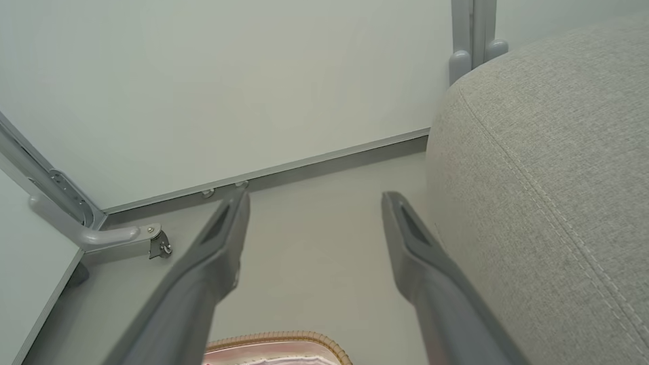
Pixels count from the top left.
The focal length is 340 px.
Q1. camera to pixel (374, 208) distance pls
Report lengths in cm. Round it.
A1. 69

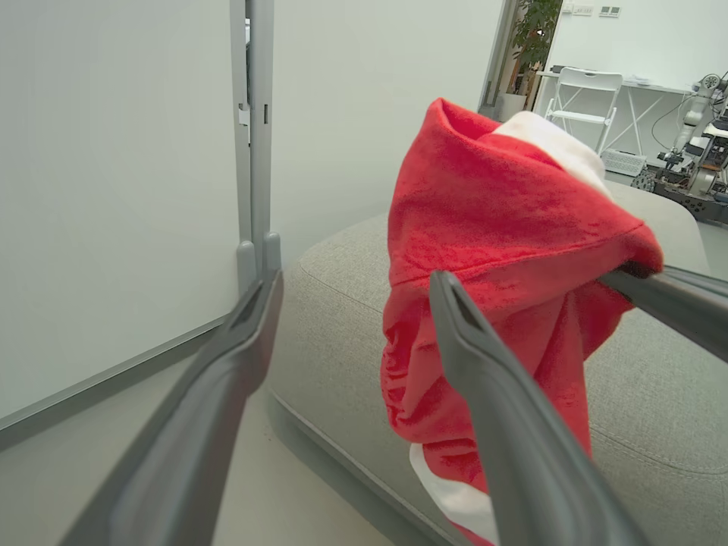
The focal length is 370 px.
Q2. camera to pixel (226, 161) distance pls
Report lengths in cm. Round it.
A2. 63

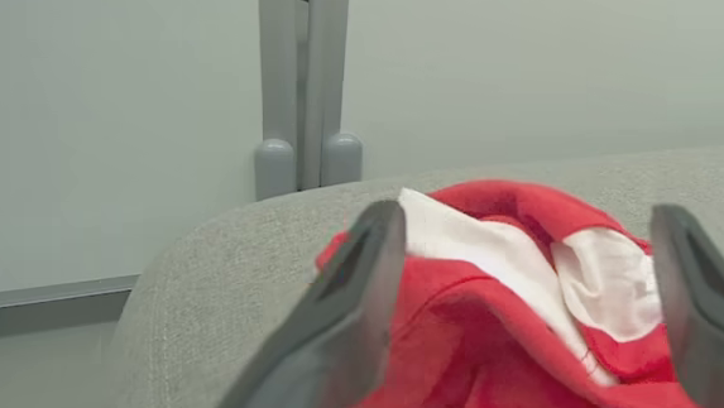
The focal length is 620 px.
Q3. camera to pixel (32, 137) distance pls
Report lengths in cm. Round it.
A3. 61

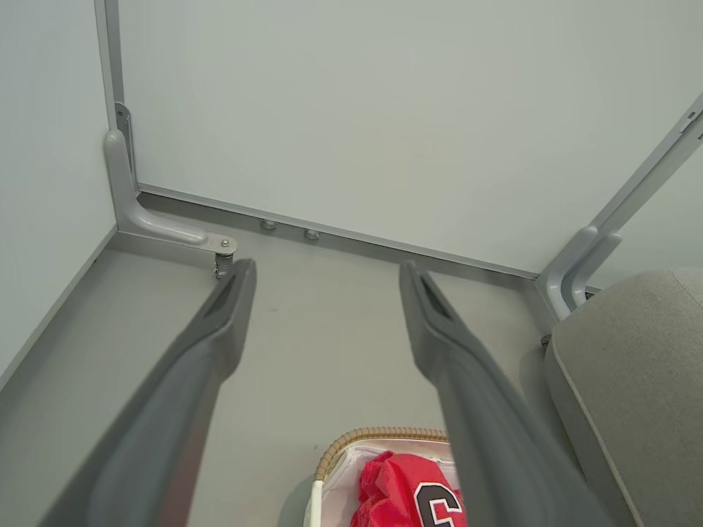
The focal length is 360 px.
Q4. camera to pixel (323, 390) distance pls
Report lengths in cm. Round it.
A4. 56

